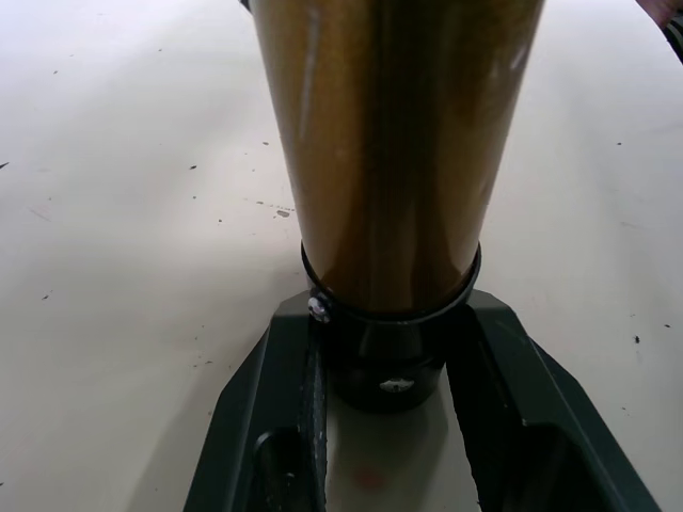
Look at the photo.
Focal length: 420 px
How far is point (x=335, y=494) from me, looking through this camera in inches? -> Around 3.3 in.
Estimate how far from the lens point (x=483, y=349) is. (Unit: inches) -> Around 2.6 in.
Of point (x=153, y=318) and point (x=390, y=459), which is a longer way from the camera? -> Point (x=153, y=318).
